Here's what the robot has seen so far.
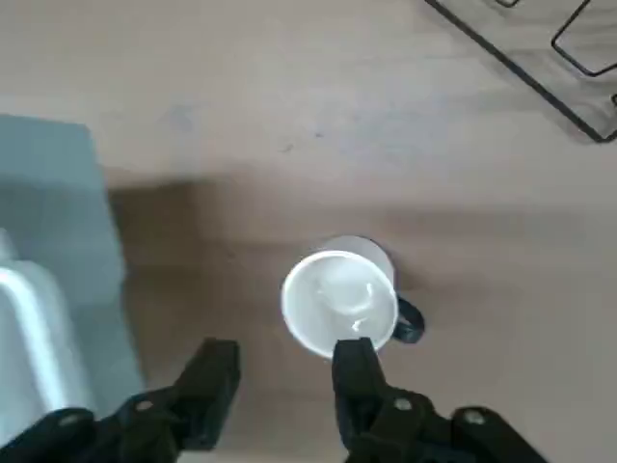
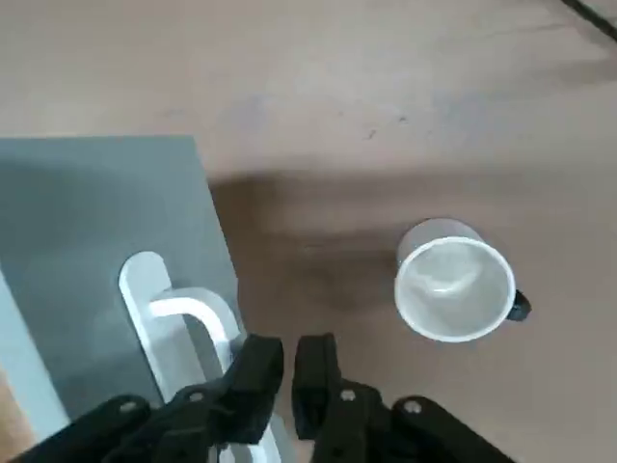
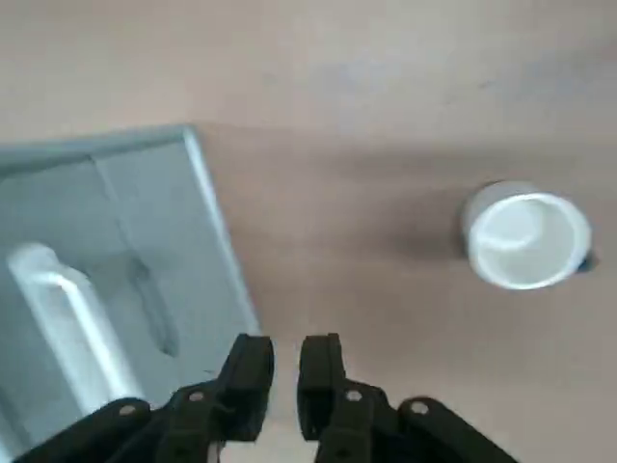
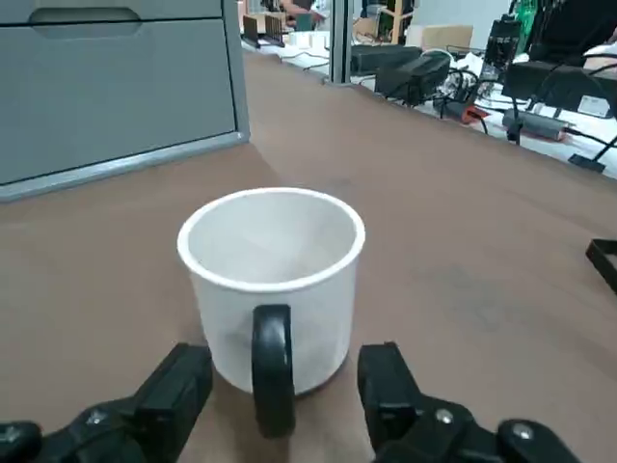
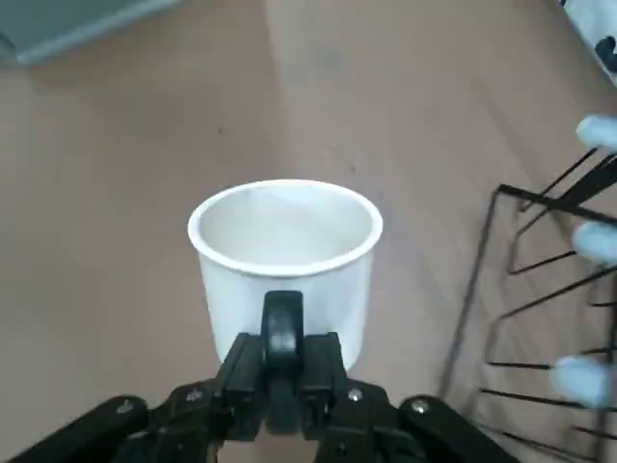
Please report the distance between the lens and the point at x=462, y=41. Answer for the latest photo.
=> The point at x=462, y=41 is at a depth of 18.0 inches.
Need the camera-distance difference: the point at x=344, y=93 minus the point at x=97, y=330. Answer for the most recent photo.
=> Along the viewing axis, the point at x=344, y=93 lies beyond the point at x=97, y=330 by 3.1 inches.
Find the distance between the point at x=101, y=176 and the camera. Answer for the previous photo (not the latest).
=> The point at x=101, y=176 is at a depth of 17.6 inches.
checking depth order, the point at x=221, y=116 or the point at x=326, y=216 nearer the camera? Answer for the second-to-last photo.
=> When the point at x=221, y=116 and the point at x=326, y=216 are compared by distance to the camera, the closer is the point at x=326, y=216.
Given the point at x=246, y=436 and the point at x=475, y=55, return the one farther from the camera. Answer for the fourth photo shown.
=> Checking the point at x=246, y=436 against the point at x=475, y=55, the farther from the camera turns out to be the point at x=475, y=55.
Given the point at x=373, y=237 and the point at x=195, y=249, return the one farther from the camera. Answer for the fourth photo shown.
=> Out of the point at x=373, y=237 and the point at x=195, y=249, the one further from the camera is the point at x=373, y=237.
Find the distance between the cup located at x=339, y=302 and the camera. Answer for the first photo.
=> The cup located at x=339, y=302 appears at a camera distance of 15.5 inches.
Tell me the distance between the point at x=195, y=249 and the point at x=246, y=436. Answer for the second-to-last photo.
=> The segment joining the point at x=195, y=249 and the point at x=246, y=436 has a length of 3.9 inches.
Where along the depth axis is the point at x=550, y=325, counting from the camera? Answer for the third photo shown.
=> Along the camera's viewing axis, the point at x=550, y=325 is 17.7 inches out.
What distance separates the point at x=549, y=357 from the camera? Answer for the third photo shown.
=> The point at x=549, y=357 appears at a camera distance of 18.3 inches.
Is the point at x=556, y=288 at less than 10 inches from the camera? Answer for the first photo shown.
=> no
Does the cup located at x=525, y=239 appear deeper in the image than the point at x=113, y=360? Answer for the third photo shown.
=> yes
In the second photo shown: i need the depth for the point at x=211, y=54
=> Looking through the camera, the point at x=211, y=54 is about 14.7 inches away.
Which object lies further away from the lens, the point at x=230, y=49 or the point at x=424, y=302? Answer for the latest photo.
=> Comparing the point at x=424, y=302 and the point at x=230, y=49, the more distant object is the point at x=230, y=49.
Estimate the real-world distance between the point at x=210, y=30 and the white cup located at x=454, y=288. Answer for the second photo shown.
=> The distance separating the point at x=210, y=30 and the white cup located at x=454, y=288 is roughly 14.2 inches.
